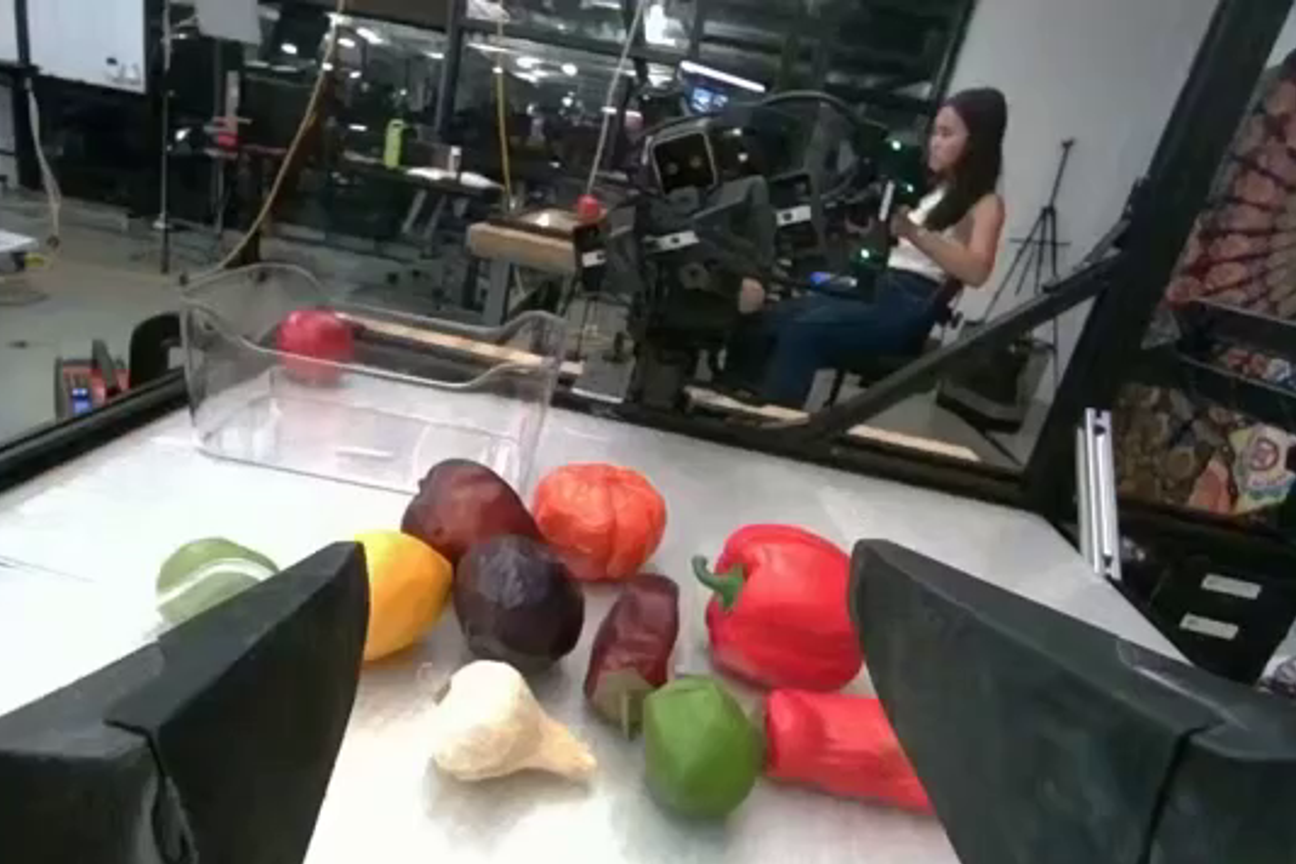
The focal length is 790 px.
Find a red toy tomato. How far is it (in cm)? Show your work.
Pixel: (316, 336)
Opposite edges: (277, 345), (353, 345)
Size in pixels = 353 - 277 = 76 px
Physical size ≈ 6.5 cm
Depth = focal length × physical size / size in pixels = 790 × 6.5 / 76 = 67.6 cm
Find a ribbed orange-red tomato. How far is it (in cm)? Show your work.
Pixel: (603, 513)
Opposite edges: (553, 470), (644, 561)
Size in pixels = √((644 - 553)² + (561 - 470)²) = 129 px
Physical size ≈ 7.7 cm
Depth = focal length × physical size / size in pixels = 790 × 7.7 / 129 = 47.2 cm
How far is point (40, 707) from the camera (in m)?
0.062
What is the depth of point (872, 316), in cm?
224.2
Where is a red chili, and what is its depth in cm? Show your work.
Pixel: (833, 748)
Opposite edges: (840, 795), (860, 698)
Size in pixels = √((860 - 840)² + (795 - 698)²) = 99 px
Physical size ≈ 4.2 cm
Depth = focal length × physical size / size in pixels = 790 × 4.2 / 99 = 33.5 cm
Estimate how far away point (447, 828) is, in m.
0.290
